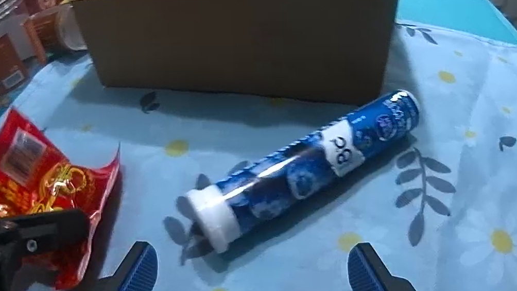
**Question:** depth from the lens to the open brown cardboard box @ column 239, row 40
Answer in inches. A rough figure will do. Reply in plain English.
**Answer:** The distance from the camera to the open brown cardboard box @ column 239, row 40 is 7 inches.

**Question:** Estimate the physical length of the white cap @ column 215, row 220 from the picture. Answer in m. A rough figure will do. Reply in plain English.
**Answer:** A ruler laid along the white cap @ column 215, row 220 would read about 0.03 metres.

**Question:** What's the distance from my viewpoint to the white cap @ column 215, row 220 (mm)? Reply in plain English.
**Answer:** The depth of the white cap @ column 215, row 220 is 137 millimetres.

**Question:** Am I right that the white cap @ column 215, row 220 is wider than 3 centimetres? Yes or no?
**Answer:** No.

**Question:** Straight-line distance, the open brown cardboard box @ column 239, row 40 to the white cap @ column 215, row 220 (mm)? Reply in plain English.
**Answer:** Measured in 3D, the distance from the open brown cardboard box @ column 239, row 40 to the white cap @ column 215, row 220 is 114 millimetres.

